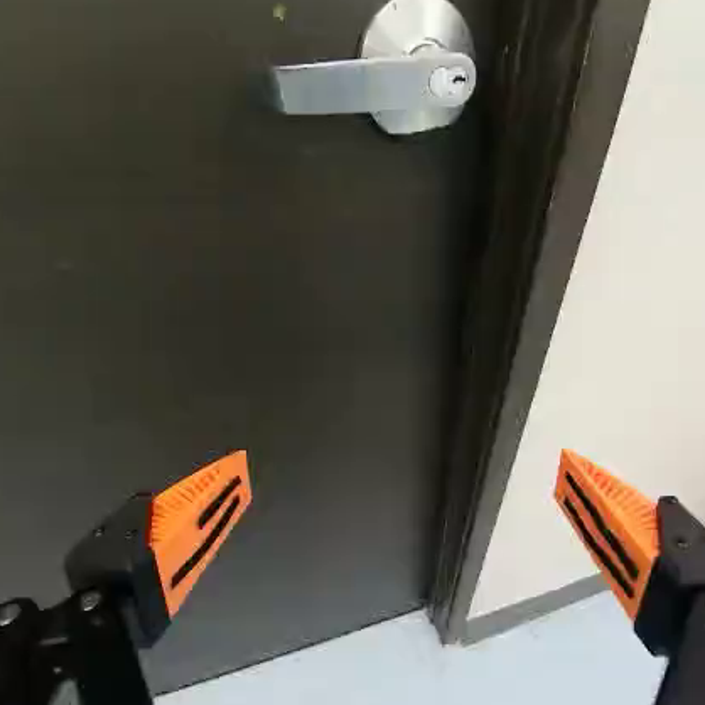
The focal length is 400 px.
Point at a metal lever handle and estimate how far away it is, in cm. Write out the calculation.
Location: (424, 80)
Opposite edges: (274, 90), (474, 76)
Apparent span = √((474 - 274)² + (90 - 76)²) = 200 px
Real span ≈ 11.9 cm
Distance = focal length × real span / apparent span = 400 × 11.9 / 200 = 23.8 cm
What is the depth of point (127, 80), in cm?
24.8
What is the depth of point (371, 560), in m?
0.711
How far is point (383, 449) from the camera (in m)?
0.534
